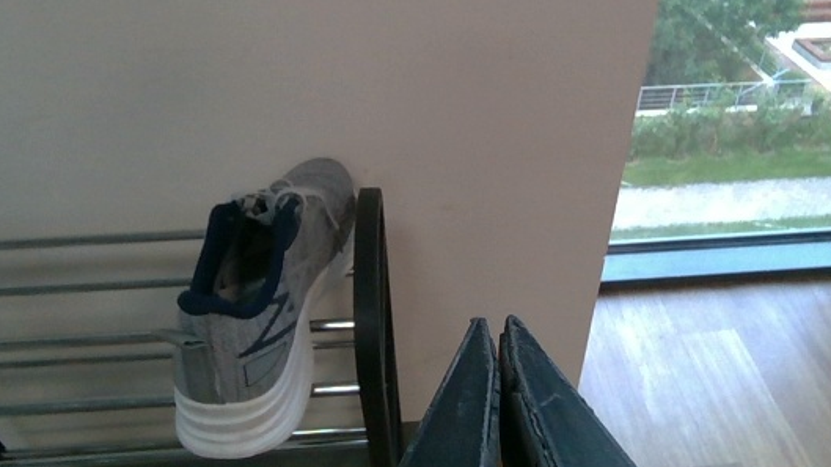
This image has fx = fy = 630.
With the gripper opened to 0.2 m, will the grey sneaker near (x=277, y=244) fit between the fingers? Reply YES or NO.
YES
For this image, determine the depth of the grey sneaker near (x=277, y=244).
around 0.419 m
